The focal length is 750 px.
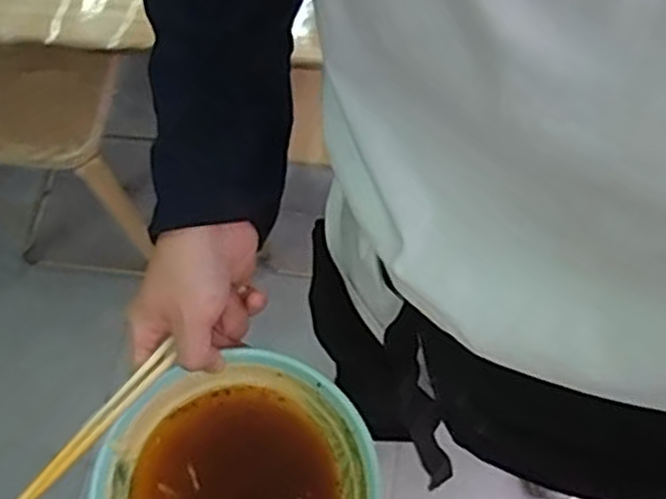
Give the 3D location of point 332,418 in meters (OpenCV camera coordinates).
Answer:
(-0.001, 0.113, 0.505)

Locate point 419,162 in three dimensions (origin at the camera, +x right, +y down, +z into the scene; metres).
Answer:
(0.043, -0.044, 0.376)

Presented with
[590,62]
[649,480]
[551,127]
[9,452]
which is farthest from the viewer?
[9,452]

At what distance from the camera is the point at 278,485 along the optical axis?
1.665 ft

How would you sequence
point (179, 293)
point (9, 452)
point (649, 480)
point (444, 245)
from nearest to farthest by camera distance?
point (444, 245)
point (179, 293)
point (649, 480)
point (9, 452)

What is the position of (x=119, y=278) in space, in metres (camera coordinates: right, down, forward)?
(-0.464, 0.062, 1.606)

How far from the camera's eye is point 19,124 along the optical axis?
1190mm

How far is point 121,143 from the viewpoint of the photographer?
1.58 meters

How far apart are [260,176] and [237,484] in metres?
0.21

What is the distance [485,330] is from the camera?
0.39m

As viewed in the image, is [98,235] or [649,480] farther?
[98,235]

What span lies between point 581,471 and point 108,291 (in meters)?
1.25

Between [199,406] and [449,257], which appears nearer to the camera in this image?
[449,257]

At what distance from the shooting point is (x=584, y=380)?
369 mm

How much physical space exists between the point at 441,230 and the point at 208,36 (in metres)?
0.20

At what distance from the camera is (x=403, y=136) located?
0.38 meters

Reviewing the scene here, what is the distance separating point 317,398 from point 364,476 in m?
0.06

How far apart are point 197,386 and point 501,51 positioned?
13.15 inches

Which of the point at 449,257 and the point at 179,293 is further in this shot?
the point at 179,293

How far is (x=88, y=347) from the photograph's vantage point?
5.119 feet

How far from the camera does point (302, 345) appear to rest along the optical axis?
110.8 centimetres

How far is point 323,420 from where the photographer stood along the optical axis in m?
0.51

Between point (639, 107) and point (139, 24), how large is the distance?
2.527ft
